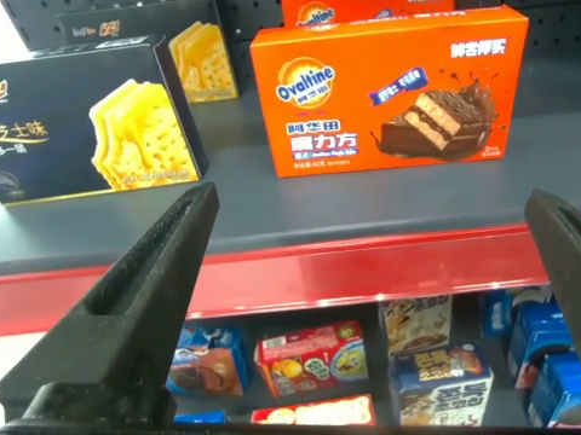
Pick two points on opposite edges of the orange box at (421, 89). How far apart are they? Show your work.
True size ≈ 16.8 cm
Endpoints: (261, 105), (517, 81)
Apparent size = sqrt((517 - 261)^2 + (105 - 81)^2) = 257 px
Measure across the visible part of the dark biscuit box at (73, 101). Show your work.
True size ≈ 10.4 cm
Endpoints: (67, 46), (84, 194)
Apparent size = sqrt((84 - 67)^2 + (194 - 46)^2) = 149 px
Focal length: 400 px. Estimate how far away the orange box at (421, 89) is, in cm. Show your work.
Depth = focal length * true size / apparent size = 400 * 16.8 / 257 = 26.1 cm
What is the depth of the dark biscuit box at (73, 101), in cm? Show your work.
Depth = focal length * true size / apparent size = 400 * 10.4 / 149 = 27.9 cm
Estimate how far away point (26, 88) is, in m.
0.25
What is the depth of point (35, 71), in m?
0.25
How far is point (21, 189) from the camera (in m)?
0.29
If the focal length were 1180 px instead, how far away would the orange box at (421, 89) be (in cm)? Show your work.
Depth = focal length * true size / apparent size = 1180 * 16.8 / 257 = 77.1 cm
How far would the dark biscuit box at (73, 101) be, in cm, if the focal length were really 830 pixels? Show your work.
Depth = focal length * true size / apparent size = 830 * 10.4 / 149 = 57.9 cm
